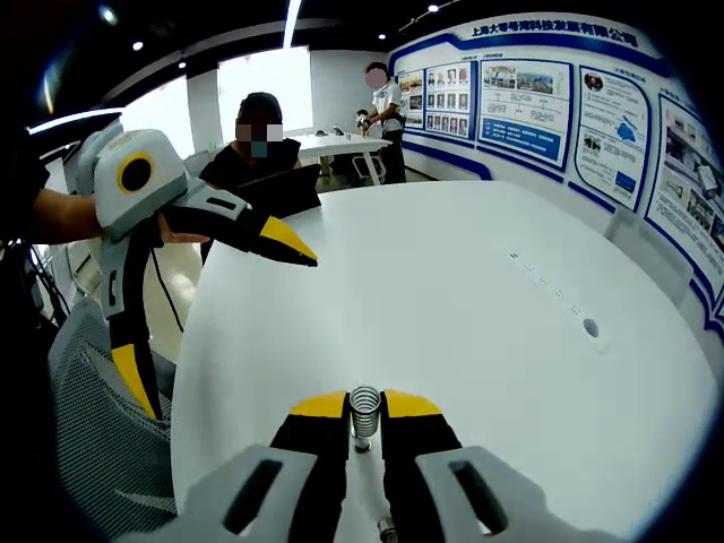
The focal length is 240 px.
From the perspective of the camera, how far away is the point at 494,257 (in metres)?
0.404

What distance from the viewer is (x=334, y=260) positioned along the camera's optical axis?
1.331 ft

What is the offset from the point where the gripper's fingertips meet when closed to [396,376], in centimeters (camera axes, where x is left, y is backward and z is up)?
(-2.8, -10.9, -3.9)

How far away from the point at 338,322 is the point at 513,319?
23.9 centimetres

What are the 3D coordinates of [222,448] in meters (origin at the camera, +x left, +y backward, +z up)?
(0.142, -0.160, -0.167)

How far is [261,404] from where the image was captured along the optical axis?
0.676ft

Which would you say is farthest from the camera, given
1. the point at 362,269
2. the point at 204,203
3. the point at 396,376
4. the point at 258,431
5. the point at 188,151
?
the point at 188,151

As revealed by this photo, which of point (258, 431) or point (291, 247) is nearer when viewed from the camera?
point (291, 247)

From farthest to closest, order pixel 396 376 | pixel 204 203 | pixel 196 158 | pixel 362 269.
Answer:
pixel 196 158, pixel 362 269, pixel 396 376, pixel 204 203

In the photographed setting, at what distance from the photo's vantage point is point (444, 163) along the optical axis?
3.002 meters

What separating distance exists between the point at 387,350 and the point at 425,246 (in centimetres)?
24.2

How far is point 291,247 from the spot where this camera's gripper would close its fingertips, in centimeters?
10.8

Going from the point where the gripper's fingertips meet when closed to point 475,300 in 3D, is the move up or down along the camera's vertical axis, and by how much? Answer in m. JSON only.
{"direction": "up", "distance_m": 0.033}

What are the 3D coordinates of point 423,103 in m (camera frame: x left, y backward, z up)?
(-0.876, -2.849, 2.703)

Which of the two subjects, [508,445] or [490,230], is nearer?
[508,445]

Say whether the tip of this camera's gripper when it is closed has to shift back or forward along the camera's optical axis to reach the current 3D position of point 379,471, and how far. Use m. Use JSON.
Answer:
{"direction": "forward", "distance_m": 0.031}

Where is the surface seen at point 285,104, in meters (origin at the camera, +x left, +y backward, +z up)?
(1.433, -3.224, 3.117)

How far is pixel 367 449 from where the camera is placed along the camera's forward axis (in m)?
0.172

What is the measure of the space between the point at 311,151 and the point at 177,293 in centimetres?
168.2

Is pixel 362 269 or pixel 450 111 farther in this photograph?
pixel 450 111

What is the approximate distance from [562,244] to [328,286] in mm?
577

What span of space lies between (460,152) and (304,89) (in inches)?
116.17

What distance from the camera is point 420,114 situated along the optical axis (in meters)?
3.049

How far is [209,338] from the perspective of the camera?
0.270 meters

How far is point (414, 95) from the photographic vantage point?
296.8cm

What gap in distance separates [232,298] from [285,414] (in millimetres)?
217

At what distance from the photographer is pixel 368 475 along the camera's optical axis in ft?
0.504
